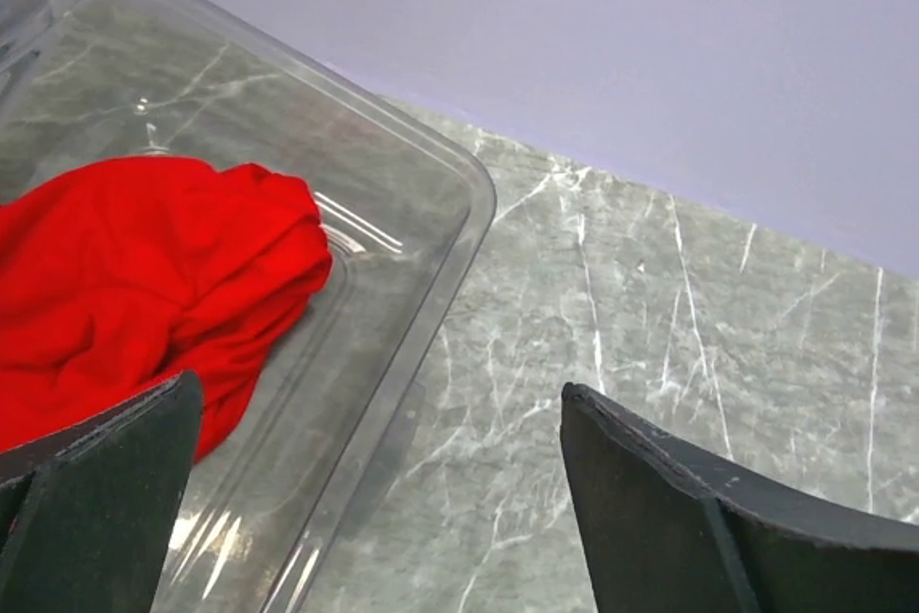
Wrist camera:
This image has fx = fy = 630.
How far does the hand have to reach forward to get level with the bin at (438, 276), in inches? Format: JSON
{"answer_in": 7}
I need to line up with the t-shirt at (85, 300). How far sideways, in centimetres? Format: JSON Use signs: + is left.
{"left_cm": 17}
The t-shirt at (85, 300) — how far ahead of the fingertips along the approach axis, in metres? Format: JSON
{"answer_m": 0.14}
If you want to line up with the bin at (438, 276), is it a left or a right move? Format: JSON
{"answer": "right"}
